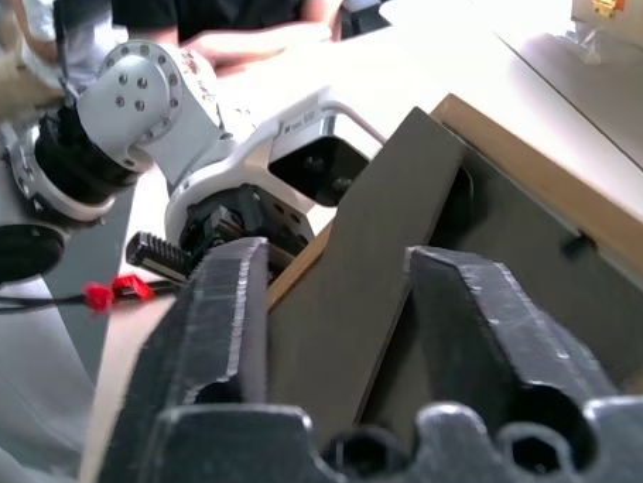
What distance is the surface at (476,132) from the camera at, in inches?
6.7 in

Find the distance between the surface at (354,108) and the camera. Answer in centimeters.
24.2 cm

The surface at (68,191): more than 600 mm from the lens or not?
nope

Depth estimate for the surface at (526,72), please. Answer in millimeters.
524 mm

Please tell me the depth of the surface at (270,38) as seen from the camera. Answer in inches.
37.2 in

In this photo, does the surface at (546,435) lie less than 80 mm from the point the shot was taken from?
yep

